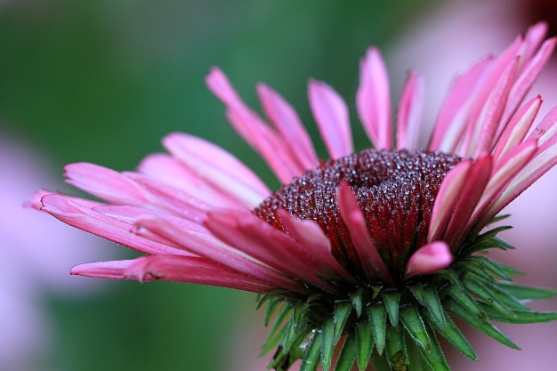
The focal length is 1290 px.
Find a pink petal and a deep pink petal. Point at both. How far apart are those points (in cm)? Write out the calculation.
Pink petal: pixel (102, 226), depth ≈ 15.3 cm
Deep pink petal: pixel (265, 245), depth ≈ 14.2 cm
Difference across the image ≈ 2.0 cm
Depth difference = 15.3 − 14.2 = 1.1 cm
Total distance = √(difference across the image² + depth difference²) = √(2.0² + 1.1²) = 2.3 cm
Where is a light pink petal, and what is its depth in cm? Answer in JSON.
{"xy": [213, 251], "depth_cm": 14.8}
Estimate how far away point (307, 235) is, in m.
0.14
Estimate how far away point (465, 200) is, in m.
0.14
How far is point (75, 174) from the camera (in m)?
0.17
